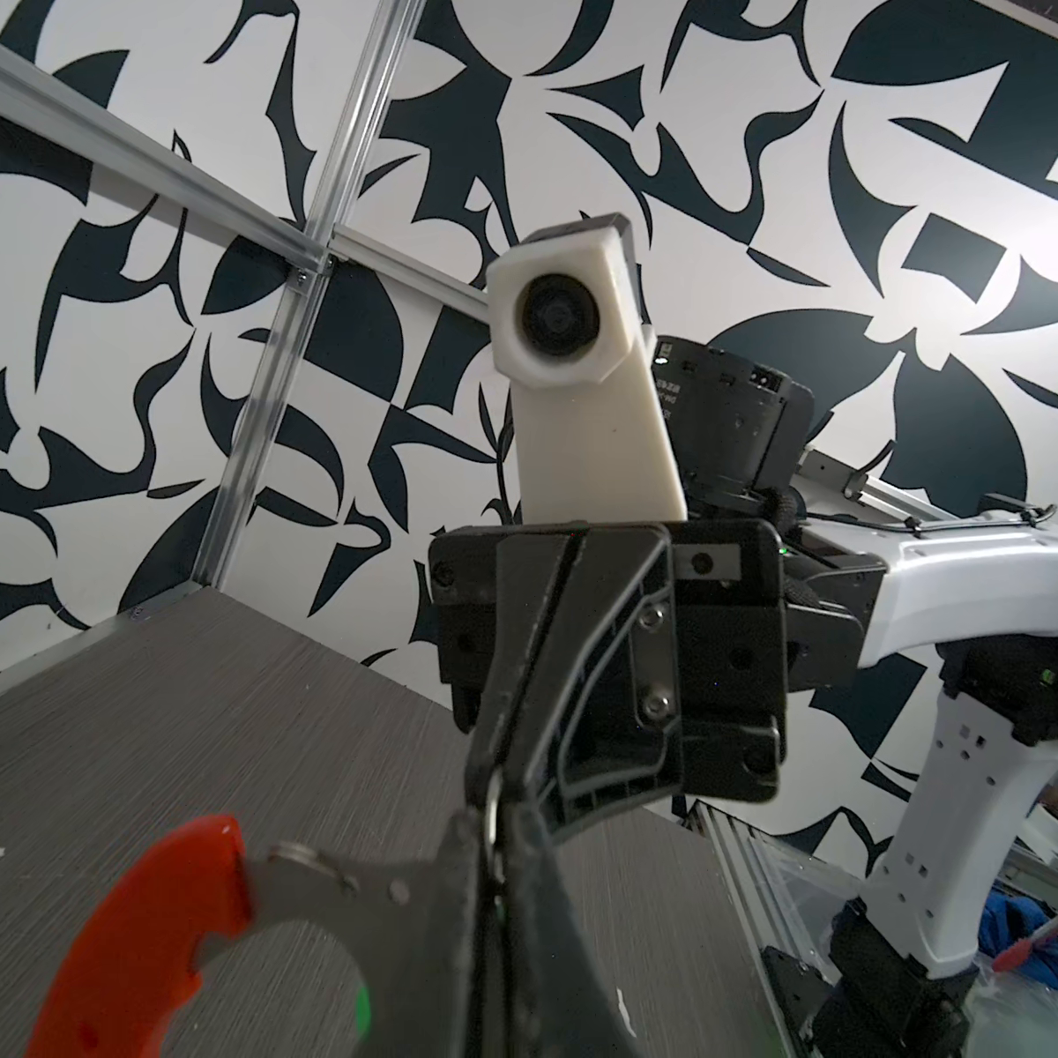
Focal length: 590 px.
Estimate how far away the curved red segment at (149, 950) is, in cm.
10.1
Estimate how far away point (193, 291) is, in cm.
57.2
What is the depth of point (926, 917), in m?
0.42
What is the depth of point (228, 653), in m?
0.67
